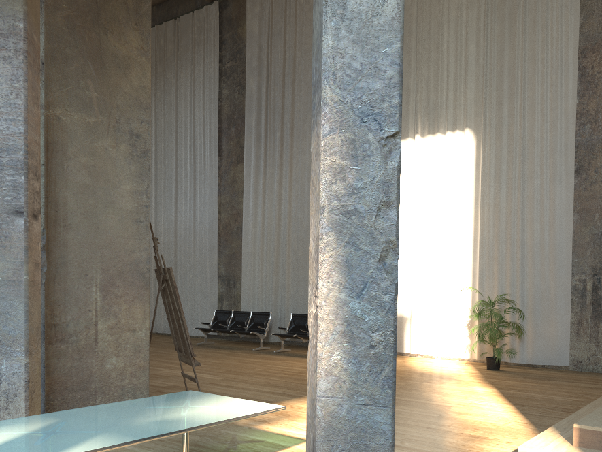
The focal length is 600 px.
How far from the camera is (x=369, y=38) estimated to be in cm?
248

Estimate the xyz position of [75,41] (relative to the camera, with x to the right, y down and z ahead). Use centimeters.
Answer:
(-194, -157, 545)

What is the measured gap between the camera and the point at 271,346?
13.9 m

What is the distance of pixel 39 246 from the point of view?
4396 mm

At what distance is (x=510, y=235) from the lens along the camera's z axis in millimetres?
10918

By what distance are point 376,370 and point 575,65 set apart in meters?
9.96

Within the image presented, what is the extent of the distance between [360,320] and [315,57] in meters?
1.13

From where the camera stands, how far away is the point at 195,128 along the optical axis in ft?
54.2

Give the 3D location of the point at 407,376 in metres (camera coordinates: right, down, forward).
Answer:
(1.68, 2.35, 9.19)

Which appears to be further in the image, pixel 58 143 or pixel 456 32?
pixel 456 32

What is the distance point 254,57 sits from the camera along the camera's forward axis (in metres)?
15.4

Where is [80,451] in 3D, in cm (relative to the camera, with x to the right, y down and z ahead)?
(-103, 104, 267)

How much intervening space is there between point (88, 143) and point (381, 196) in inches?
149

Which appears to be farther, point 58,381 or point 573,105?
point 573,105

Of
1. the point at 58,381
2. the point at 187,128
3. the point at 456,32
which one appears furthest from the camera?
the point at 187,128

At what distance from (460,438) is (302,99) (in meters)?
10.3

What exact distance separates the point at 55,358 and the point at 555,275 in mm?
8470

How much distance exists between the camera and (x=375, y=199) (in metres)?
2.42

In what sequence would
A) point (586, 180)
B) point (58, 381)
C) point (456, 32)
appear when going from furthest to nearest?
point (456, 32) > point (586, 180) > point (58, 381)

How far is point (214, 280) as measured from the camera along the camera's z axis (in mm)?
15593

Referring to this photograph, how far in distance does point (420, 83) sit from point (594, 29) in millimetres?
3142

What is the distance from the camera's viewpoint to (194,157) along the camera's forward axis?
16.4 m

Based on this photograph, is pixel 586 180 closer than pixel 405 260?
Yes
